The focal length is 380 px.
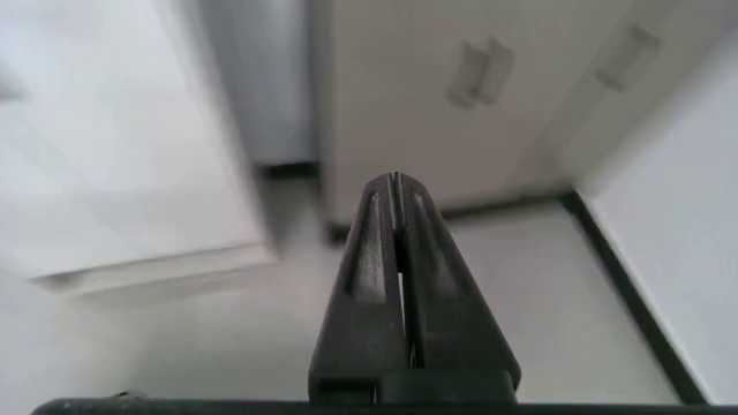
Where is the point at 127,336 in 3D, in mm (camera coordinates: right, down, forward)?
(-610, 334, 964)

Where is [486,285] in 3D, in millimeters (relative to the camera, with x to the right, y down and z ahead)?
(352, 233, 1106)

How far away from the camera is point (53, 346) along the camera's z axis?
93.8cm

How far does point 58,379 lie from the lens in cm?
91.8

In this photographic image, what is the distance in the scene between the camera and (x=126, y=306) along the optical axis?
3.228 feet

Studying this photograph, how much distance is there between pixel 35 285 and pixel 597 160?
1.62m

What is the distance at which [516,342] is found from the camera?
105.9 centimetres

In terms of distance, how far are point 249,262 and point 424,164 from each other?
547 mm

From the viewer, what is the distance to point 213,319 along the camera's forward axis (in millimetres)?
984

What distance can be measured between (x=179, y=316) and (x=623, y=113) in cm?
129.0

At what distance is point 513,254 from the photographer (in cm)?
115.4

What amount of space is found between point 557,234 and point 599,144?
11.62 inches

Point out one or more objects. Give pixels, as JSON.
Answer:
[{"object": "white cabinet", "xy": [115, 138]}]

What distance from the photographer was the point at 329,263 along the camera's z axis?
3.505 ft

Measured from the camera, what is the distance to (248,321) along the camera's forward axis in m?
0.99
